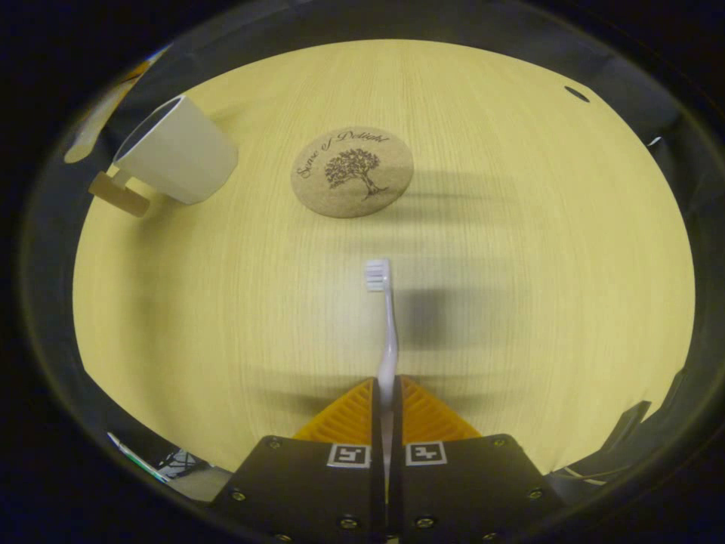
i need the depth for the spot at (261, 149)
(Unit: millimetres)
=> About 196 mm from the camera.
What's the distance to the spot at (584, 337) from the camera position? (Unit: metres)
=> Approximately 0.123 m.
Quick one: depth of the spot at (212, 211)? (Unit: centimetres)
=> Close to 18.9 cm.
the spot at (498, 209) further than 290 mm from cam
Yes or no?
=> no
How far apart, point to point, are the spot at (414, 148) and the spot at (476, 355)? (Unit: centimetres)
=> Looks like 18.5 cm.
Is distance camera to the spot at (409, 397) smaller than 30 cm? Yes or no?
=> yes
